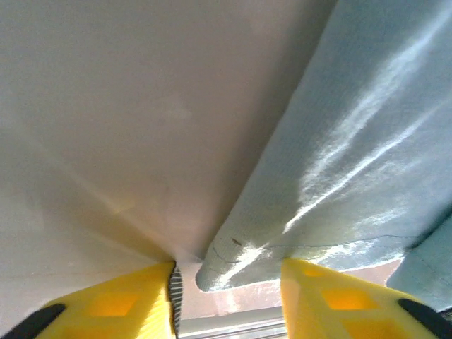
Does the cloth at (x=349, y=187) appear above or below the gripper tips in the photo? above
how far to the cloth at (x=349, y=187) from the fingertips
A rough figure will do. 0.05 meters
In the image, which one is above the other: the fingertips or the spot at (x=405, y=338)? the fingertips
